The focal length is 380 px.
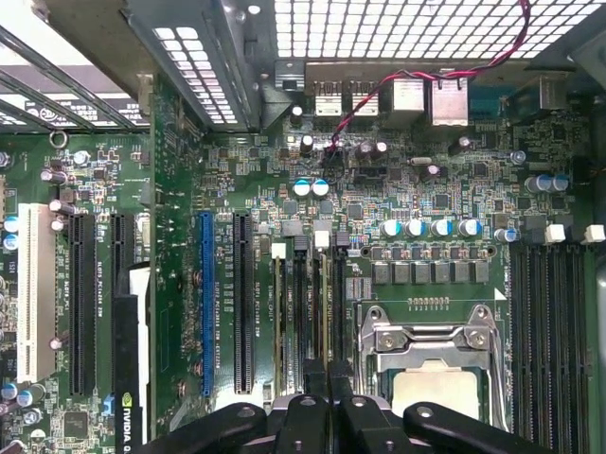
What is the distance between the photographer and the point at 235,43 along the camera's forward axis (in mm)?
118

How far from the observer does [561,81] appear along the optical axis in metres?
0.18

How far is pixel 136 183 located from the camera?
19.4cm

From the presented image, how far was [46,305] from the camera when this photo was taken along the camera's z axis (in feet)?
0.60

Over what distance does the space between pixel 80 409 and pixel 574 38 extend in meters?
0.28

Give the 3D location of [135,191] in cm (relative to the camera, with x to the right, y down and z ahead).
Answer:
(-8.6, -2.1, 19.4)

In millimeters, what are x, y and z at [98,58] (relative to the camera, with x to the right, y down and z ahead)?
(-62, -54, 114)

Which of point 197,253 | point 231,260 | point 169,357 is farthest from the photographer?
point 231,260

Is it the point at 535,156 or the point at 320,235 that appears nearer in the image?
the point at 320,235

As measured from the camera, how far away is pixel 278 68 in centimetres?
16.6

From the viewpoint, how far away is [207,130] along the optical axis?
193mm

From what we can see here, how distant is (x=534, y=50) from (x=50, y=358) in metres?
0.27

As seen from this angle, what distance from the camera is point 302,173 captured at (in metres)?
0.20

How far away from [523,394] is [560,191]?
109 millimetres

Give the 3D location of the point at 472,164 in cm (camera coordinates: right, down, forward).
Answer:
(9.1, -3.6, 19.8)

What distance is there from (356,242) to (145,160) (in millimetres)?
117

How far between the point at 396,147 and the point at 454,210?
4.5 centimetres

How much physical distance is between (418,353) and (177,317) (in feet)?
0.39

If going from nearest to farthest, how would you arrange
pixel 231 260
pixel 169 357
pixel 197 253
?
pixel 169 357 → pixel 197 253 → pixel 231 260

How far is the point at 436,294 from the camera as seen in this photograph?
19.6cm

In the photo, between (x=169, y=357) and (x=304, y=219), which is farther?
(x=304, y=219)

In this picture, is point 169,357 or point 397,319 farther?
point 397,319

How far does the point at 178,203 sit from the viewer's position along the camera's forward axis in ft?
0.48
